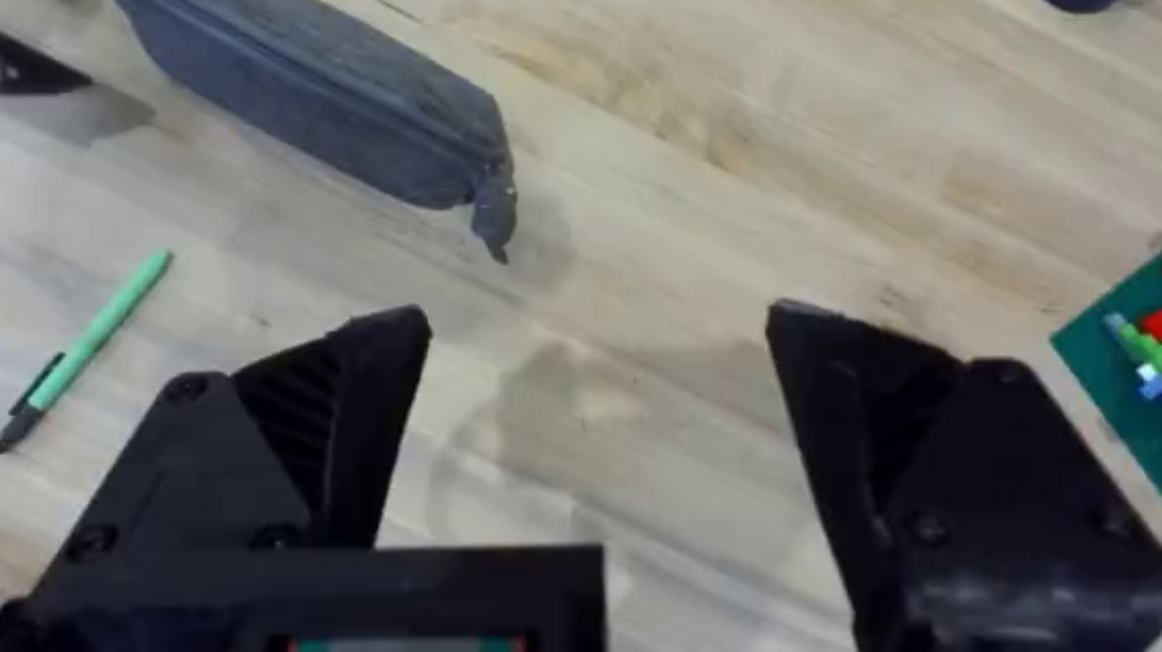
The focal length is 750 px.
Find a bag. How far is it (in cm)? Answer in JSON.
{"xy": [297, 79], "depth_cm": 37.0}
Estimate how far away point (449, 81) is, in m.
0.434
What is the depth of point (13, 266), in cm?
44.5
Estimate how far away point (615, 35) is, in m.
0.481
